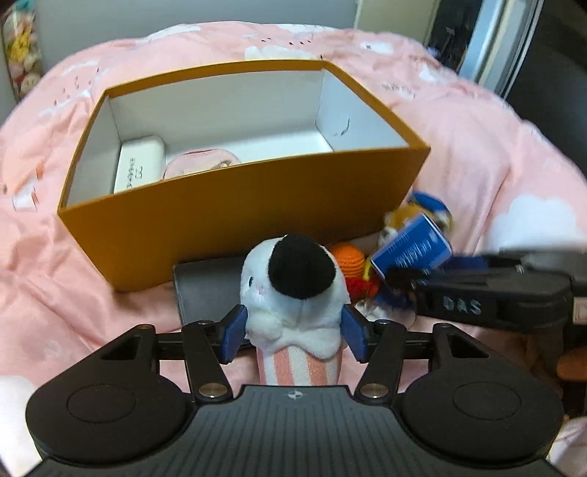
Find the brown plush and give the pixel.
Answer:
(411, 219)

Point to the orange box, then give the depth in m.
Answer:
(235, 217), 0.198 m

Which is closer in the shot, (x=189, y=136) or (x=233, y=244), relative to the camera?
(x=233, y=244)

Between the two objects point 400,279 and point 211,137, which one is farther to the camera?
point 211,137

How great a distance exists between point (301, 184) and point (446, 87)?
587mm

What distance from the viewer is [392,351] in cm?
7.9

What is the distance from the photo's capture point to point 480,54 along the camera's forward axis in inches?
80.84

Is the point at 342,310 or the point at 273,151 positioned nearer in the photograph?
the point at 342,310

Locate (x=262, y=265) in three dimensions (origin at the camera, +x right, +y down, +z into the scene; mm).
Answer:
(-18, 12, 152)

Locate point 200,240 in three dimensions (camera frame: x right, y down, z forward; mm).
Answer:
(-73, -3, 204)

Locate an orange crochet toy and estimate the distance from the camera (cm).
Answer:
[349,260], 23.8 cm

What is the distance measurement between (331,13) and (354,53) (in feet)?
4.420

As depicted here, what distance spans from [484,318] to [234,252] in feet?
0.634

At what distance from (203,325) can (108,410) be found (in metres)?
0.059

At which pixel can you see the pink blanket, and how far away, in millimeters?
[477, 146], 251 millimeters

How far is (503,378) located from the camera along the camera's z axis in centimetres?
5.1

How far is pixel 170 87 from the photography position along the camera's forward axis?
274mm

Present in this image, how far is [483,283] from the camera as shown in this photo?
0.362ft

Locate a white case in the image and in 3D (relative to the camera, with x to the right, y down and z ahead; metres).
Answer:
(138,172), at (-0.180, -0.083, 0.271)

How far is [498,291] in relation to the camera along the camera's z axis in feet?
0.311

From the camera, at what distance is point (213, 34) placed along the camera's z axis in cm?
48.9

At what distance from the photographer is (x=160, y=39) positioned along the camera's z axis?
1.428ft

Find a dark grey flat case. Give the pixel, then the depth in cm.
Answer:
[210,290], 20.3 cm
